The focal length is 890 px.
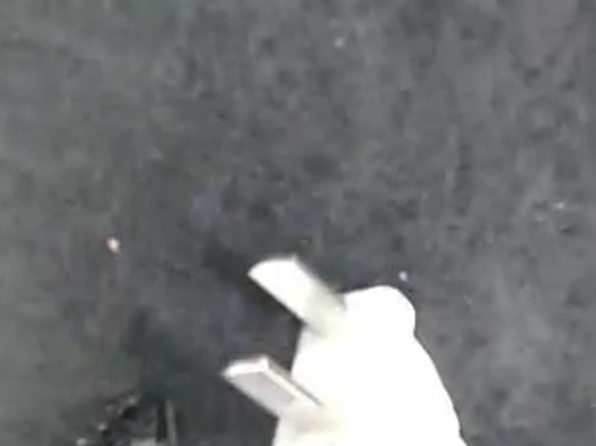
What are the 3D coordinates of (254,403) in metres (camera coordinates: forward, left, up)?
(0.118, 0.006, -0.024)

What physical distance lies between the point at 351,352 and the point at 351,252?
12 mm

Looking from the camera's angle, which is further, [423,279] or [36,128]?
[423,279]

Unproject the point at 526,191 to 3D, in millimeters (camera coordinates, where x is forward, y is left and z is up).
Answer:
(112, -28, 4)

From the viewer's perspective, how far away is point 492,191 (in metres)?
0.11

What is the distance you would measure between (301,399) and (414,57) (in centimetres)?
4.2

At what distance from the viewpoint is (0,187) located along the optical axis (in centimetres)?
9.5

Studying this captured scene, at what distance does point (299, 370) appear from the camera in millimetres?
110

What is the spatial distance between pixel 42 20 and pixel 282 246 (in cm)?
3.8

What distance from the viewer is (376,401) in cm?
10.6

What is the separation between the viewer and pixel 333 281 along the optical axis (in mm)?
112

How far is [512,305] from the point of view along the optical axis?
12.1 centimetres

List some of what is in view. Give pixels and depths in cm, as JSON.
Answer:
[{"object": "white two-prong plug", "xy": [370, 399], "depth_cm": 10.6}]

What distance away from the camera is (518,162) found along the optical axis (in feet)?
0.36

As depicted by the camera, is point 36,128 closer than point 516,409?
Yes

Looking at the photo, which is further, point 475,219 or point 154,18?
point 475,219

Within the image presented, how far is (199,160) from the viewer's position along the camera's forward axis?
0.326 feet
